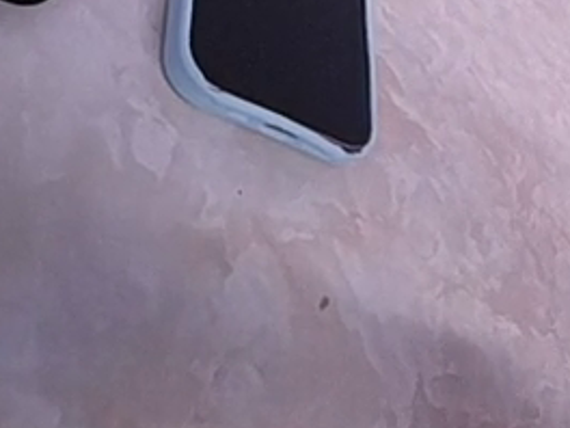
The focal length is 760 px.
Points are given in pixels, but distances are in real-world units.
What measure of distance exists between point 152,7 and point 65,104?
0.157 feet

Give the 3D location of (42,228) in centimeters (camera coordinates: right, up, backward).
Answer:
(-5.7, -0.3, -17.2)

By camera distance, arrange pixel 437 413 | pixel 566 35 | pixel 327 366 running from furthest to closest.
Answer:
1. pixel 566 35
2. pixel 437 413
3. pixel 327 366

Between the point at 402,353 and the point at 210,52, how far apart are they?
0.112 m

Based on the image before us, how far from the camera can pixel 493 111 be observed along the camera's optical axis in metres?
0.336

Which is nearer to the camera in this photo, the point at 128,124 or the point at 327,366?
the point at 128,124

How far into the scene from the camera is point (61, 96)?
0.613ft

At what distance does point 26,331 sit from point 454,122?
0.205 metres

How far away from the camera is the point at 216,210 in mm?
209

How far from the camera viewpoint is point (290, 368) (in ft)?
0.686

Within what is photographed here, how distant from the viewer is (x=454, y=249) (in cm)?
28.0

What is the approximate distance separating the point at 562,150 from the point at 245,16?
21.7 cm

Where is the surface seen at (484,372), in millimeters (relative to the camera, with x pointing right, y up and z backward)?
(74, -57, -271)

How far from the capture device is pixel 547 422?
0.963 ft

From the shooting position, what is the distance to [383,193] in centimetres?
26.1

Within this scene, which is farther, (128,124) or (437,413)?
(437,413)

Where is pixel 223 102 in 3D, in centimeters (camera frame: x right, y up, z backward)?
(-1.7, 3.1, -21.0)

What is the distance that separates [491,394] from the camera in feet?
0.888

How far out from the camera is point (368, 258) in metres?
0.245

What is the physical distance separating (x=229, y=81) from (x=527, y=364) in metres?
0.170

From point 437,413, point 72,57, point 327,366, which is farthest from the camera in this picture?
point 437,413

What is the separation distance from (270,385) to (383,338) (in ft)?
0.167
